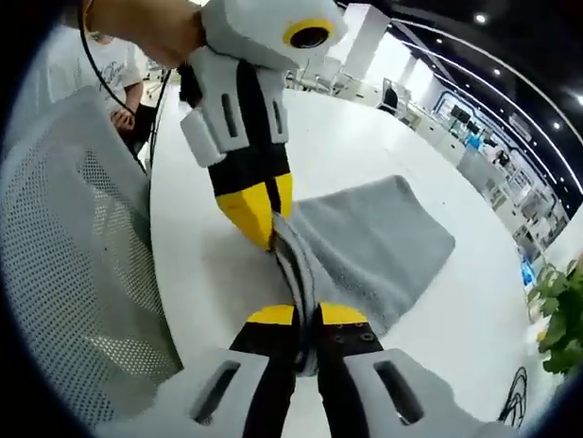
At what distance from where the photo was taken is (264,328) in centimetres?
7.7

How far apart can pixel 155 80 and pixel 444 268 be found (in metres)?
4.20

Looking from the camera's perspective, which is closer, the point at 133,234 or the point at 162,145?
the point at 133,234

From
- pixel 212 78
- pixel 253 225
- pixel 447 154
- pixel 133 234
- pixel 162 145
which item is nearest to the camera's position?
pixel 212 78

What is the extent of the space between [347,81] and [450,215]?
3.90 m

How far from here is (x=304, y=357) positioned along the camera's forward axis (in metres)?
0.10

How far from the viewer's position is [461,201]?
46.6 centimetres

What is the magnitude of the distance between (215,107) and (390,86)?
2839 millimetres

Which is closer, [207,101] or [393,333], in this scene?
[207,101]

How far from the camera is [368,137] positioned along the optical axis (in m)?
0.52

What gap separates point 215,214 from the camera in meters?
0.22

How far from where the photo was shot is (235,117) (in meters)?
0.10

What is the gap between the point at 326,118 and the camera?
0.52 metres

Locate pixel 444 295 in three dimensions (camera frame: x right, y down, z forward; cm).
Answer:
(22.2, 11.5, 21.3)

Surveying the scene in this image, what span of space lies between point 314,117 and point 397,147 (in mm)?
291

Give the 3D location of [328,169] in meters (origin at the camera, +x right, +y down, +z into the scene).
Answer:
(0.063, -0.085, 0.334)

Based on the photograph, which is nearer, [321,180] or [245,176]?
[245,176]

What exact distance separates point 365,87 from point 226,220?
404.7cm

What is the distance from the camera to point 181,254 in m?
0.17

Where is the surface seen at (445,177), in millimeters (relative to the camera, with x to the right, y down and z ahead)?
(551, -148, 550)

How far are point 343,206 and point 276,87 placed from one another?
0.18 metres

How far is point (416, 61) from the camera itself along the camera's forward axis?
3715 millimetres

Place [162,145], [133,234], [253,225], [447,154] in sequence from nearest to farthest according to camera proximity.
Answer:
[253,225]
[133,234]
[162,145]
[447,154]
